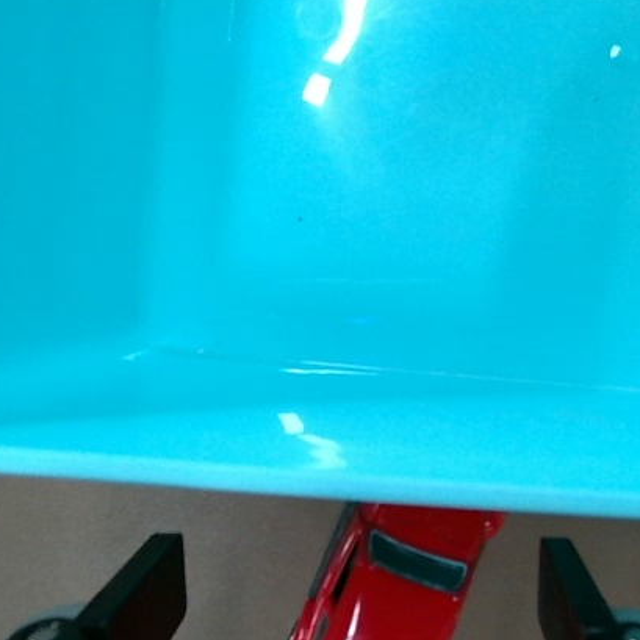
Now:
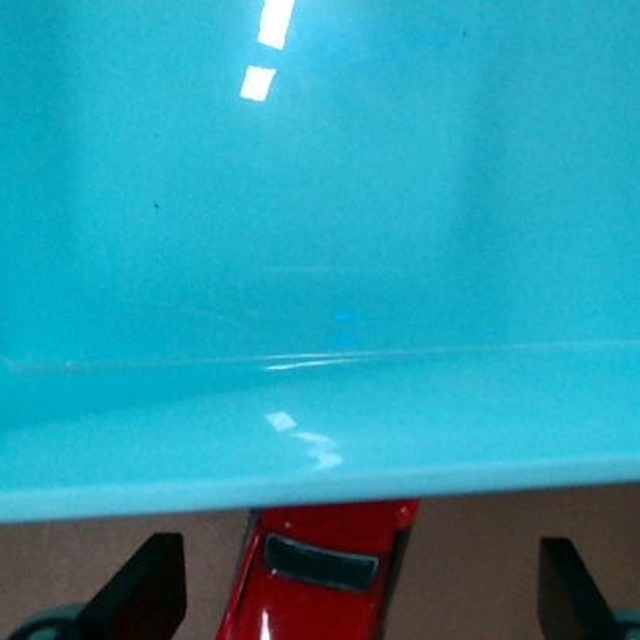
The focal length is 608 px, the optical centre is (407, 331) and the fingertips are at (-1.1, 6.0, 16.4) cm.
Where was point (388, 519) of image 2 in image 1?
[478, 531]
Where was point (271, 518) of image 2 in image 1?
[374, 515]
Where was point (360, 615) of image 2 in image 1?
[447, 615]
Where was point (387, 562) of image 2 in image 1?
[470, 570]
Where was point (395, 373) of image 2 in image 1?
[488, 397]
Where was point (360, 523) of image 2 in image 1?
[454, 531]
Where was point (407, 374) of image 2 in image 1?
[497, 400]
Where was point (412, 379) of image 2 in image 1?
[500, 405]
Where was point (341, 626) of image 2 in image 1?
[427, 623]
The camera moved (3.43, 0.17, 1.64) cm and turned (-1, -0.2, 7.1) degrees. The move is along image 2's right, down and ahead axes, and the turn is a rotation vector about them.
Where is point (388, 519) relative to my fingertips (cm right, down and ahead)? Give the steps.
In image 1: (478, 531)
Lens distortion: small
Without the rotation = (478, 531) rotated by (1, 0.2, -7.1) degrees = (503, 509)
Shift in x = 503 - 388 = 115 px
Pixels from centre = 503 - 407 = 96 px
Depth = (focal length * move right - pixels from centre * move ahead) / shift = (608 * 3.43 - 96 * 1.64) / 115 = (2085.44 - 157.44) / 115 = 1928 / 115 = 16.8 cm
Right of the camera = (x - centre x) * depth / focal length = (388 - 407) * 16.8 / 608 = -0.5 cm
Down from the camera = (y - centre y) * depth / focal length = (519 - 331) * 16.8 / 608 = 5.2 cm
Offset = (right, down, depth) - fingertips = (-0.5, 5.2, 16.8) - (-1.1, 6.0, 16.4) = (0.6, -0.8, 0.4) cm
Between the fingers? yes
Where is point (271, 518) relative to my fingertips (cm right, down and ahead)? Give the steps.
In image 1: (374, 515)
Lens distortion: small
Without the rotation = (374, 515) rotated by (1, 0.2, -7.1) degrees = (399, 506)
Shift in x = 399 - 271 = 128 px
Pixels from centre = 399 - 407 = -8 px
Depth = (focal length * move right - pixels from centre * move ahead) / shift = (608 * 3.43 - (-8) * 1.64) / 128 = (2085.44 - (-13.12)) / 128 = 2098.56 / 128 = 16.4 cm
Right of the camera = (x - centre x) * depth / focal length = (271 - 407) * 16.4 / 608 = -3.7 cm
Down from the camera = (y - centre y) * depth / focal length = (518 - 331) * 16.4 / 608 = 5.0 cm
Offset = (right, down, depth) - fingertips = (-3.7, 5.0, 16.4) - (-1.1, 6.0, 16.4) = (-2.6, -1.0, 0.0) cm
Between the fingers? maybe
